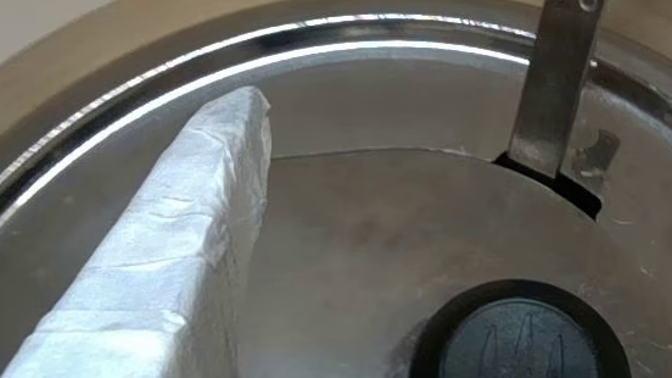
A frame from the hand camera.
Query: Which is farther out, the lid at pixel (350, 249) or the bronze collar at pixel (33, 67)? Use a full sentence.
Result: For the lid at pixel (350, 249) versus the bronze collar at pixel (33, 67), the deeper object is the bronze collar.
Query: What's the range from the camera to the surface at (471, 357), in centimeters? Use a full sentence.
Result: Relative to the camera, the surface at (471, 357) sits at a depth of 15.9 cm.
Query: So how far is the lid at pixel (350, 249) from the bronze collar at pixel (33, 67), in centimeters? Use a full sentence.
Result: A straight line from the lid at pixel (350, 249) to the bronze collar at pixel (33, 67) would be 11.2 cm long.
